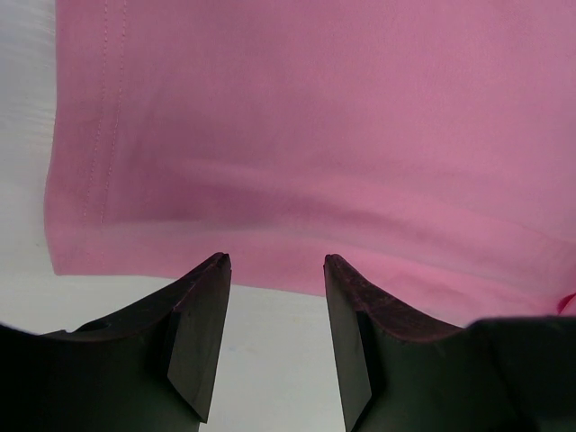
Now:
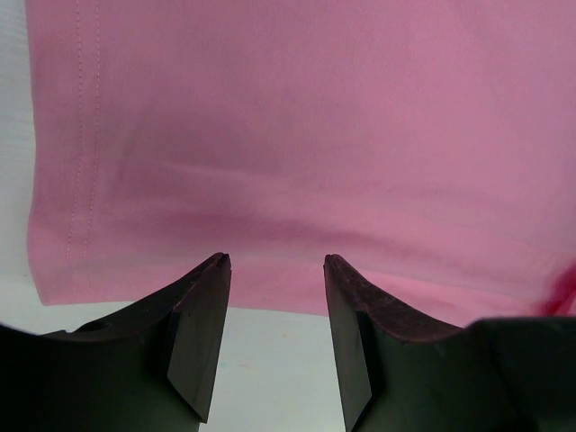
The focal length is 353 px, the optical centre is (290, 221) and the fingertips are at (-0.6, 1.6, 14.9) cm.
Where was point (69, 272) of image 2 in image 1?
[84, 241]
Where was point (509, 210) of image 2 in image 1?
[522, 197]
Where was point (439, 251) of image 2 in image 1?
[452, 236]
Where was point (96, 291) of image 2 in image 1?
[109, 262]
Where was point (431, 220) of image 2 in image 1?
[445, 203]
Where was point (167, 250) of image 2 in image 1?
[182, 222]
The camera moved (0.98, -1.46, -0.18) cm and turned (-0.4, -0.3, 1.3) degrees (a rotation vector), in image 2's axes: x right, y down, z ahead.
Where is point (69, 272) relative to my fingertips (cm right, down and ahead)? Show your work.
Match in image 1: (84, 241)
Lens distortion: small
Corrected for the turn = (84, 241) rotated by (0.4, 0.3, -1.3) degrees = (87, 243)
Disparity in y = 243 - 272 = -29 px
Pixels from centre = 243 - 221 = 22 px
Depth = (focal length * move down - pixels from centre * move ahead) / disparity = (353 * (-1.46) - 22 * (-0.18)) / (-29) = (-515.38 - (-3.96)) / (-29) = -511.42 / (-29) = 17.6 cm
Right of the camera = (x - centre x) * depth / focal length = (69 - 290) * 17.6 / 353 = -11.0 cm
Down from the camera = (y - centre y) * depth / focal length = (272 - 221) * 17.6 / 353 = 2.5 cm
Offset = (right, down, depth) - fingertips = (-11.0, 2.5, 17.6) - (-0.6, 1.6, 14.9) = (-10.4, 0.9, 2.7) cm
Would closing now pinch that exact spot? no
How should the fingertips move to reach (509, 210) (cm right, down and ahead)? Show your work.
Match in image 1: (522, 197)
Lens distortion: small
Corrected for the turn = (522, 197) rotated by (0.4, 0.3, -1.3) degrees = (524, 189)
Disparity in y = 189 - 210 = -21 px
Pixels from centre = 189 - 221 = -32 px
Depth = (focal length * move down - pixels from centre * move ahead) / disparity = (353 * (-1.46) - (-32) * (-0.18)) / (-21) = (-515.38 - 5.76) / (-21) = -521.14 / (-21) = 24.8 cm
Right of the camera ≈ 15.6 cm
Down from the camera ≈ -0.8 cm
Offset = (right, down, depth) - fingertips = (15.6, -0.8, 24.8) - (-0.6, 1.6, 14.9) = (16.2, -2.4, 9.9) cm
Would closing now pinch that exact spot? no
